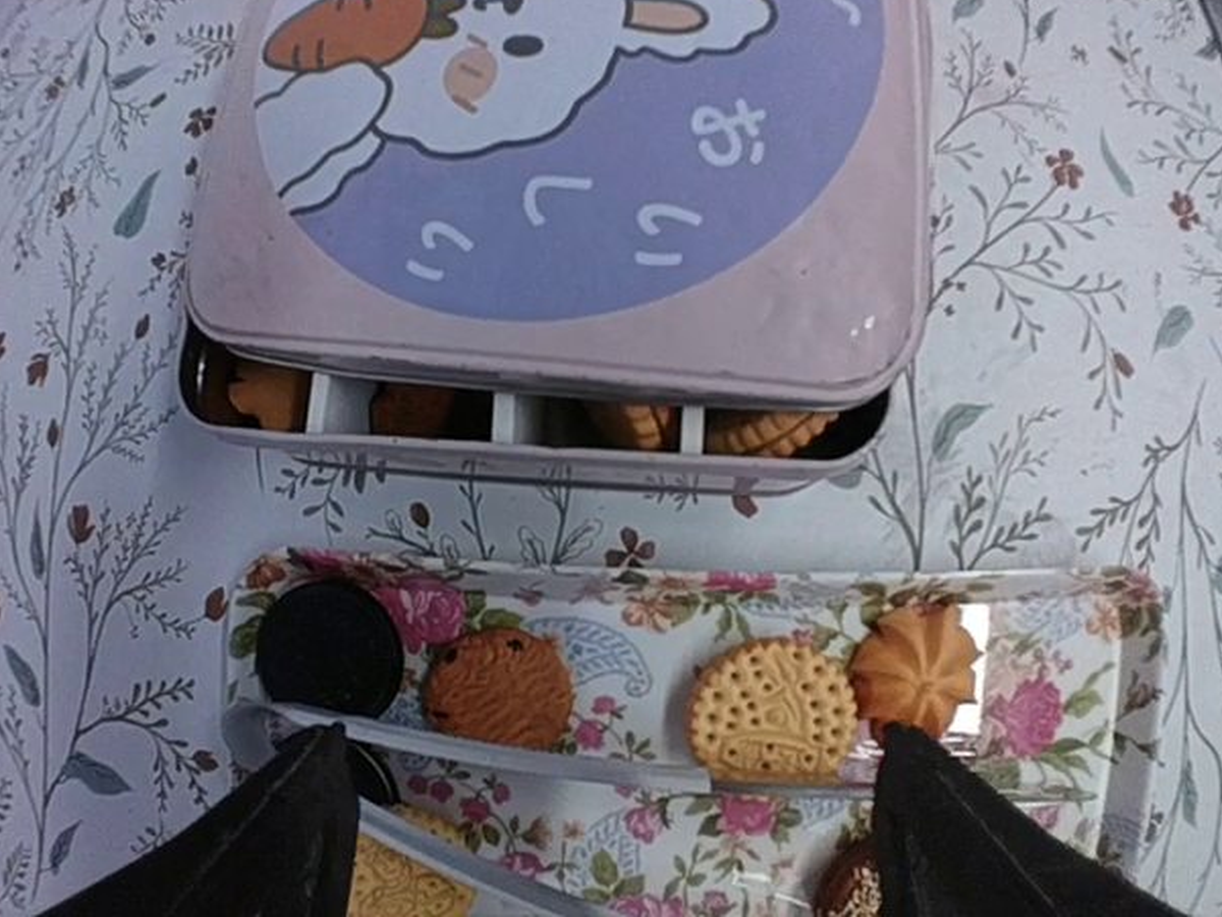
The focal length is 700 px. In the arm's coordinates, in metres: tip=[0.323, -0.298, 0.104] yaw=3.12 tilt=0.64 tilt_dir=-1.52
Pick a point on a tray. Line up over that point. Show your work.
Tray: pixel (1072, 642)
Spot straight below the gripper: (632, 668)
Gap right in the picture ≈ 0.142 m
Gap up in the picture ≈ -0.002 m
Picture right, in the arm's axes = (cos(yaw), sin(yaw)) = (cos(3.12), sin(3.12)) = (-1.000, 0.022)
Picture up, in the arm's axes = (-sin(yaw), cos(yaw)) = (-0.022, -1.000)
Move = gap right * picture right + gap up * picture up = 0.142 * (-1.000, 0.022) + (-0.002) * (-0.022, -1.000) = (-0.142, 0.005) m
Target = tip + move = (0.323, -0.298) + (-0.142, 0.005) = (0.181, -0.293) m
Distance to move = sqrt((-0.142)^2 + 0.005^2) = 0.142 m
Lined up before moving (within 0.02 m)? 0.142 >= 0.02, so no
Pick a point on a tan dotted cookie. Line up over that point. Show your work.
Tan dotted cookie: pixel (772, 712)
Spot straight below the gripper: (632, 668)
Gap right in the picture ≈ 0.038 m
Gap up in the picture ≈ -0.011 m
Picture right, in the arm's axes = (cos(yaw), sin(yaw)) = (cos(3.12), sin(3.12)) = (-1.000, 0.022)
Picture up, in the arm's axes = (-sin(yaw), cos(yaw)) = (-0.022, -1.000)
Move = gap right * picture right + gap up * picture up = 0.038 * (-1.000, 0.022) + (-0.011) * (-0.022, -1.000) = (-0.038, 0.012) m
Target = tip + move = (0.323, -0.298) + (-0.038, 0.012) = (0.285, -0.286) m
Distance to move = sqrt((-0.038)^2 + 0.012^2) = 0.040 m
Lined up before moving (within 0.02 m)? 0.040 >= 0.02, so no
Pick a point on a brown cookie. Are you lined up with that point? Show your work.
Brown cookie: pixel (736, 433)
Spot straight below the gripper: (632, 668)
Gap right in the picture ≈ 0.025 m
Gap up in the picture ≈ 0.061 m
Picture right, in the arm's axes = (cos(yaw), sin(yaw)) = (cos(3.12), sin(3.12)) = (-1.000, 0.022)
Picture up, in the arm's axes = (-sin(yaw), cos(yaw)) = (-0.022, -1.000)
Move = gap right * picture right + gap up * picture up = 0.025 * (-1.000, 0.022) + 0.061 * (-0.022, -1.000) = (-0.026, -0.060) m
Target = tip + move = (0.323, -0.298) + (-0.026, -0.060) = (0.297, -0.358) m
Distance to move = sqrt((-0.026)^2 + (-0.060)^2) = 0.065 m
Lined up (within 0.02 m)? 0.065 >= 0.02, so no
